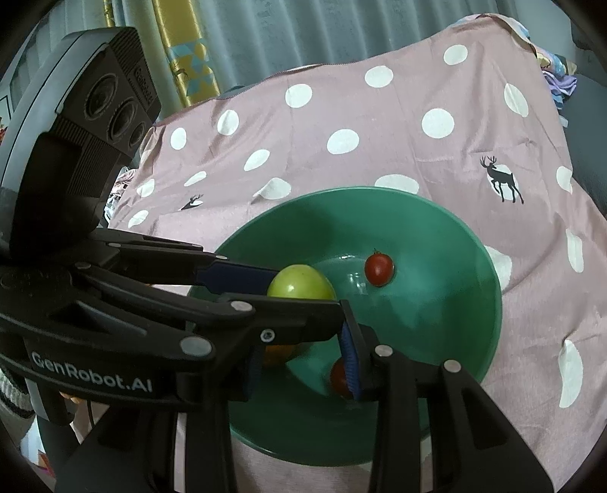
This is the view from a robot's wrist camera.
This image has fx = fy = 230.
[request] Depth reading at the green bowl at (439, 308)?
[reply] About 16.1 cm.
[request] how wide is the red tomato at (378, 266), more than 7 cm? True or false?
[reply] False.
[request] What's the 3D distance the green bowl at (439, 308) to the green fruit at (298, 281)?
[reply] About 13.1 cm.
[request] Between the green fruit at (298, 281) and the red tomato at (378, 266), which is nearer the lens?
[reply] The green fruit.
